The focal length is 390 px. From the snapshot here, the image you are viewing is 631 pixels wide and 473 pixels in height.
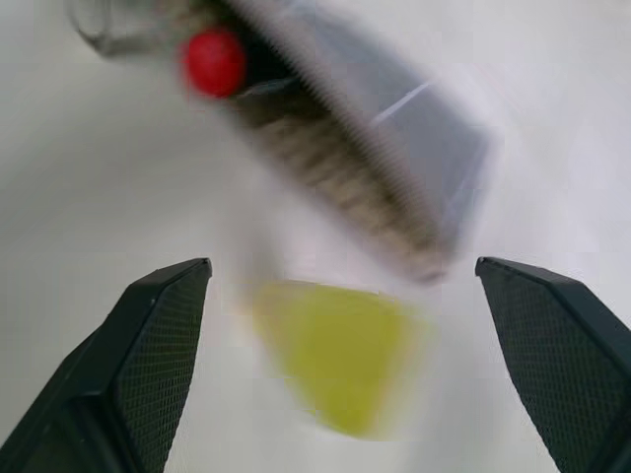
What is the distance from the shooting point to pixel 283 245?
0.18m

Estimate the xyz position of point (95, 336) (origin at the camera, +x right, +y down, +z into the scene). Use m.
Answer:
(-0.035, 0.016, 0.062)

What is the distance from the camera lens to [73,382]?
0.06 m

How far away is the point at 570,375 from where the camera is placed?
2.58 inches

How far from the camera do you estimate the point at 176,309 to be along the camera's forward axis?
78 millimetres

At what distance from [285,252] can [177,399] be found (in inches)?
4.22

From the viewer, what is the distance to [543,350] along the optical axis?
7.3 cm

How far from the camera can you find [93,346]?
60 millimetres

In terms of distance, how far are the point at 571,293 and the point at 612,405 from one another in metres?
0.02

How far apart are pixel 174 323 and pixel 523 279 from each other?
0.235ft

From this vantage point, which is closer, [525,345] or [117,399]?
[117,399]

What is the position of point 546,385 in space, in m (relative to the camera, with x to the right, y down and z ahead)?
(0.044, 0.028, 0.072)

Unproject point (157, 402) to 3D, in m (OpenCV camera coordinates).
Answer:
(-0.027, 0.029, 0.067)

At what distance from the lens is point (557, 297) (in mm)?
70

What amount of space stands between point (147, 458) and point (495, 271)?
8.3cm

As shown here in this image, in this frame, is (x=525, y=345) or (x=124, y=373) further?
(x=525, y=345)

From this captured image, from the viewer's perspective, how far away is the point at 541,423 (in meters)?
0.07

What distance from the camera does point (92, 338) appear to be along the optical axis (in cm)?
6.2

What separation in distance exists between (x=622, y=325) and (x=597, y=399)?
13 millimetres

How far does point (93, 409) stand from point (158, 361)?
0.01 m
